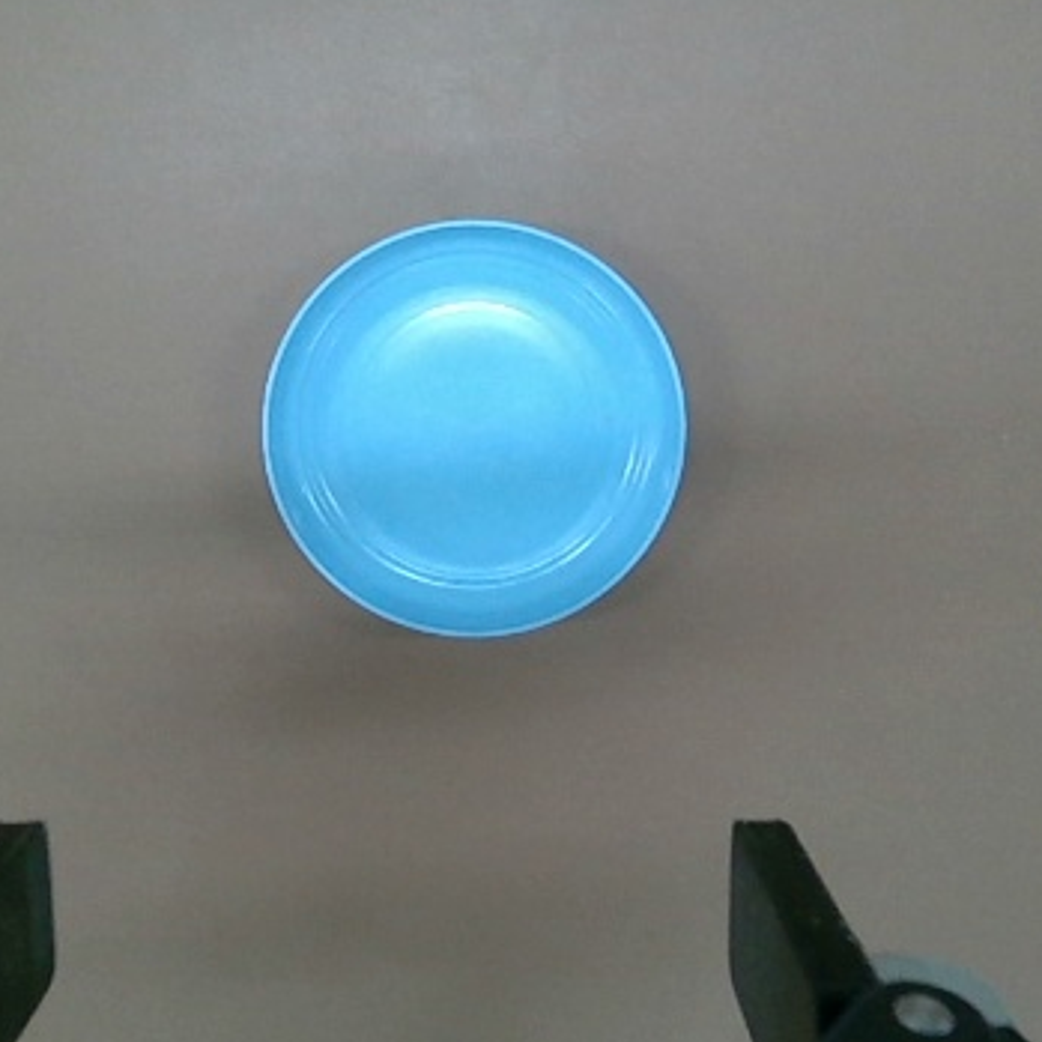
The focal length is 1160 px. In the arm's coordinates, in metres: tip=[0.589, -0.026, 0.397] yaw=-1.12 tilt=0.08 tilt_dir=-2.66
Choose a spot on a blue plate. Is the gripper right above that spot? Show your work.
Blue plate: at (476, 428)
Going straight down, the gripper lands at: (443, 401)
Error right in the image ≈ 0.016 m
Error up in the image ≈ -0.013 m
Image right, in the arm's axes = (cos(yaw), sin(yaw)) = (cos(-1.12), sin(-1.12)) = (0.436, -0.900)
Image up, in the arm's axes = (-sin(yaw), cos(yaw)) = (0.900, 0.436)
Move = error right · image right + error up · image up = 0.016 · (0.436, -0.900) + (-0.013) · (0.900, 0.436) = (-0.005, -0.020) m
Target = tip + move = (0.589, -0.026) + (-0.005, -0.020) = (0.584, -0.046) m
Length of the move = √((-0.005)² + (-0.020)²) = 0.021 m
Lined up (within 0.02 m)? 0.021 ≥ 0.02, so no
